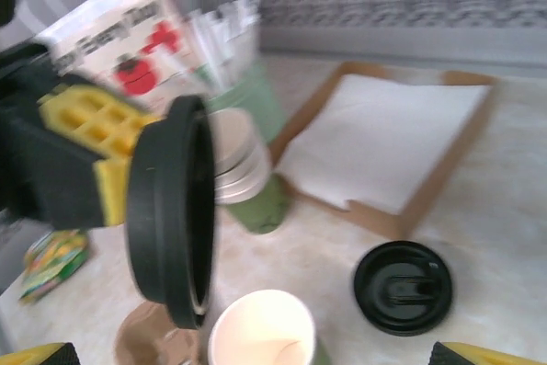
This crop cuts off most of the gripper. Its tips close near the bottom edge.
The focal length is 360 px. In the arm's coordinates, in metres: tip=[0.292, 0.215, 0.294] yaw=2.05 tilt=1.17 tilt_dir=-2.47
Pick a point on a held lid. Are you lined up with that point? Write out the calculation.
Held lid: pixel (175, 211)
Where the gripper would land if it went straight down: below the image
Gap right in the image ≈ -0.014 m
Gap up in the image ≈ 0.036 m
Image right, in the arm's axes = (cos(yaw), sin(yaw)) = (cos(2.05), sin(2.05)) = (-0.461, 0.887)
Image up, in the arm's axes = (-sin(yaw), cos(yaw)) = (-0.887, -0.461)
Move = gap right · image right + gap up · image up = -0.014 · (-0.461, 0.887) + 0.036 · (-0.887, -0.461) = (-0.025, -0.029) m
Goal = tip + move = (0.292, 0.215) + (-0.025, -0.029) = (0.267, 0.186) m
Length of the move = √((-0.025)² + (-0.029)²) = 0.038 m
Lined up (within 0.02 m)? 0.038 ≥ 0.02, so no
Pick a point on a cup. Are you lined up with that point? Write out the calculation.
Cup: pixel (267, 354)
Where the gripper would land if it went straight down: below the image
Gap right in the image ≈ -0.096 m
Gap up in the image ≈ 0.091 m
Image right, in the arm's axes = (cos(yaw), sin(yaw)) = (cos(2.05), sin(2.05)) = (-0.461, 0.887)
Image up, in the arm's axes = (-sin(yaw), cos(yaw)) = (-0.887, -0.461)
Move = gap right · image right + gap up · image up = -0.096 · (-0.461, 0.887) + 0.091 · (-0.887, -0.461) = (-0.036, -0.127) m
Goal = tip + move = (0.292, 0.215) + (-0.036, -0.127) = (0.256, 0.088) m
Length of the move = √((-0.036)² + (-0.127)²) = 0.132 m
Lined up (within 0.02 m)? 0.132 ≥ 0.02, so no
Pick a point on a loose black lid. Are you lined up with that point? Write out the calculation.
Loose black lid: pixel (403, 287)
Where the gripper would land if it went straight down: below the image
Gap right in the image ≈ 0.045 m
Gap up in the image ≈ 0.140 m
Image right, in the arm's axes = (cos(yaw), sin(yaw)) = (cos(2.05), sin(2.05)) = (-0.461, 0.887)
Image up, in the arm's axes = (-sin(yaw), cos(yaw)) = (-0.887, -0.461)
Move = gap right · image right + gap up · image up = 0.045 · (-0.461, 0.887) + 0.140 · (-0.887, -0.461) = (-0.145, -0.025) m
Goal = tip + move = (0.292, 0.215) + (-0.145, -0.025) = (0.147, 0.190) m
Length of the move = √((-0.145)² + (-0.025)²) = 0.147 m
Lined up (within 0.02 m)? 0.147 ≥ 0.02, so no
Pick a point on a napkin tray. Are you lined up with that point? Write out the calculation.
Napkin tray: pixel (391, 148)
Where the gripper would land if it went straight down: below the image
Gap right in the image ≈ 0.076 m
Gap up in the image ≈ 0.312 m
Image right, in the arm's axes = (cos(yaw), sin(yaw)) = (cos(2.05), sin(2.05)) = (-0.461, 0.887)
Image up, in the arm's axes = (-sin(yaw), cos(yaw)) = (-0.887, -0.461)
Move = gap right · image right + gap up · image up = 0.076 · (-0.461, 0.887) + 0.312 · (-0.887, -0.461) = (-0.312, -0.076) m
Goal = tip + move = (0.292, 0.215) + (-0.312, -0.076) = (-0.020, 0.139) m
Length of the move = √((-0.312)² + (-0.076)²) = 0.321 m
Lined up (within 0.02 m)? 0.321 ≥ 0.02, so no
